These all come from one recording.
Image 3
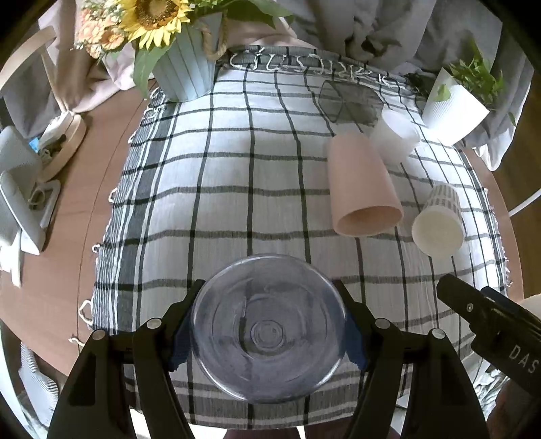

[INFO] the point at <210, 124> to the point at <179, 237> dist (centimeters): 17.6
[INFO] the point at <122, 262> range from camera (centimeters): 19.1
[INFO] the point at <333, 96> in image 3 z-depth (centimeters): 27.6
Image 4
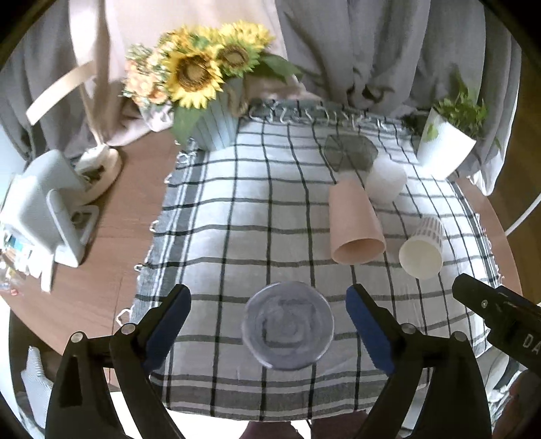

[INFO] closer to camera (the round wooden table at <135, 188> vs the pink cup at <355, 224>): pink cup
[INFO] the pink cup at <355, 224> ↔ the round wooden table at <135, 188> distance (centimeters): 41.2
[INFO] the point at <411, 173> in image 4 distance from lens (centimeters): 38.9
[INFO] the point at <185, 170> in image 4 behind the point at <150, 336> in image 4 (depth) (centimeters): 31.5
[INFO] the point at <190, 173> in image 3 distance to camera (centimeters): 23.6
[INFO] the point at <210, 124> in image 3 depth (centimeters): 27.2
